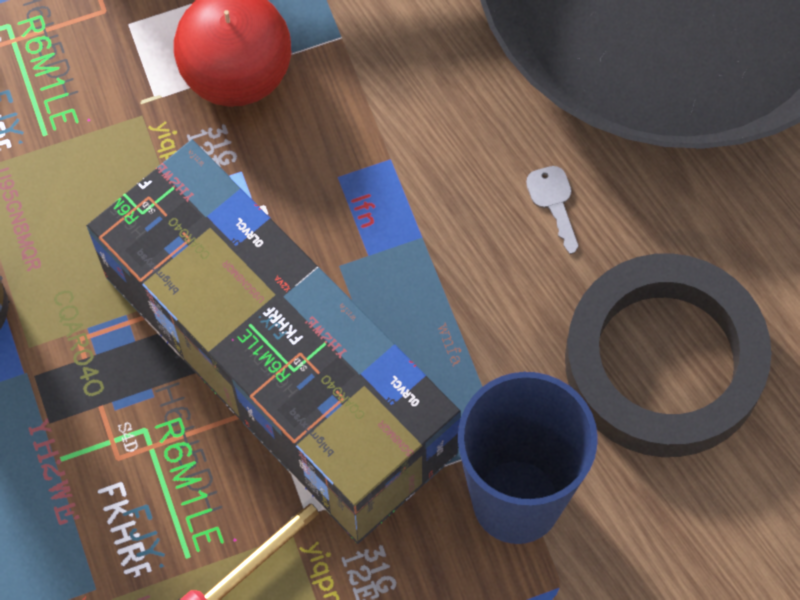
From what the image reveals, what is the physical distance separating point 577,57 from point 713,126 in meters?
0.089

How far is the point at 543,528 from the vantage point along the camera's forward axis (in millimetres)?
1074

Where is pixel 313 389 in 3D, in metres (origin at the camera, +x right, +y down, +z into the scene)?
(-0.044, 0.046, 1.055)

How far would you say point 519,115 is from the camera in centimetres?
119.6

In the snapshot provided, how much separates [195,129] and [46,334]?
14.8 centimetres

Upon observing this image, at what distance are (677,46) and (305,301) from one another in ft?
0.952

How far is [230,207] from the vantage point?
3.583 feet

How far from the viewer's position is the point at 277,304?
1.072 meters

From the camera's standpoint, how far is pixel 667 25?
1212 mm

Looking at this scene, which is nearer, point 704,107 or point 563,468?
point 563,468

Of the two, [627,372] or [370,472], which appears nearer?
[370,472]

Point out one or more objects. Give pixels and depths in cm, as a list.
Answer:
- cup (525, 453): 110.5 cm
- box (276, 340): 106.5 cm

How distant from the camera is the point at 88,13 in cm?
122.1

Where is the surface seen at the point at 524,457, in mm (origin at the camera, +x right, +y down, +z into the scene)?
(67, 84, 1110)

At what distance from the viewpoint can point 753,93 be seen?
1.195 metres

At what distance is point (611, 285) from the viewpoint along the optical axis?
1132mm

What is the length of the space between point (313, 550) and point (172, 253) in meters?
0.175

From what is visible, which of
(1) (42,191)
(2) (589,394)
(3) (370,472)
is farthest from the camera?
(1) (42,191)
